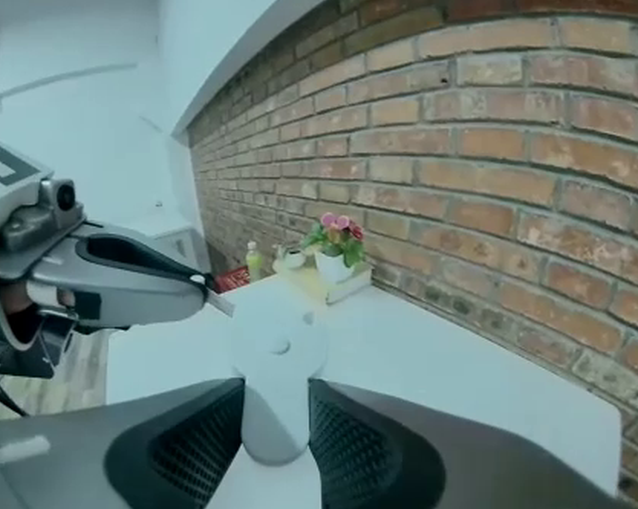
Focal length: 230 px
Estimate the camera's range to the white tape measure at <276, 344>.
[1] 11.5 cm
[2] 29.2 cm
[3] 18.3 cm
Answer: 1
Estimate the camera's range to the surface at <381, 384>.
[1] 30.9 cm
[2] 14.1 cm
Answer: 1
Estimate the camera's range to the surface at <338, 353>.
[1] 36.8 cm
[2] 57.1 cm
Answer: 1
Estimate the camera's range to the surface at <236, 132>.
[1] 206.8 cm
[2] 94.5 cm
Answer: 2
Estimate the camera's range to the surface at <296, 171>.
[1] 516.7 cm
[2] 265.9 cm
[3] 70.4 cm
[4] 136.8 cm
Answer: 3
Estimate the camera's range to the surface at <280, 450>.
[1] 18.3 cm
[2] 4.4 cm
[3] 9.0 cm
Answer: 3
